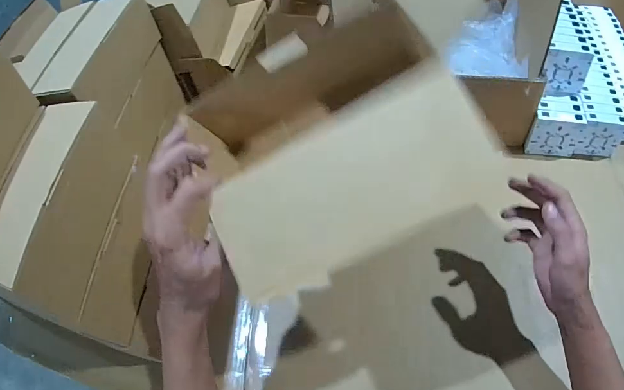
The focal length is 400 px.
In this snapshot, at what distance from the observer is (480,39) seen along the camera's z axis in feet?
2.082

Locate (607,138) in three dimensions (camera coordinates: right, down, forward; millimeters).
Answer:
(478, -80, 505)

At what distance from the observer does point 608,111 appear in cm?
48.5

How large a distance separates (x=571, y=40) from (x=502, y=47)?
14.6cm

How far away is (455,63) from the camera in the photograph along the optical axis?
1.985 feet

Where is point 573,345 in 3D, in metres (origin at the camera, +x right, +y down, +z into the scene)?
(0.272, 0.174, 0.336)

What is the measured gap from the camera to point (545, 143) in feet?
1.786

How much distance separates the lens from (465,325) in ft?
1.512

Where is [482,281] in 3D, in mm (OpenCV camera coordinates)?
(225, 122, 490)

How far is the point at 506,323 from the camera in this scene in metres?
0.454

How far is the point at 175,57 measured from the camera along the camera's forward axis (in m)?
0.614

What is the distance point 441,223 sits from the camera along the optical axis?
540mm

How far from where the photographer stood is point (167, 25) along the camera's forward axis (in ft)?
1.828

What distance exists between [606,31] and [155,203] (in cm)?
82.3

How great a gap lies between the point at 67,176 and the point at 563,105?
66.4cm
